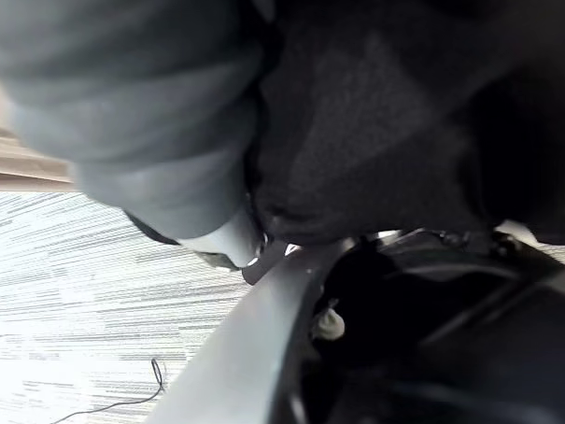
distance from camera to the surface at 195,157 = 71 mm
3D distance between the surface at 195,157 and the surface at 189,370 = 51 mm
depth of the surface at 265,80 = 80 mm
closer to camera (the surface at 563,124 vs the surface at 276,331) = The surface at 276,331
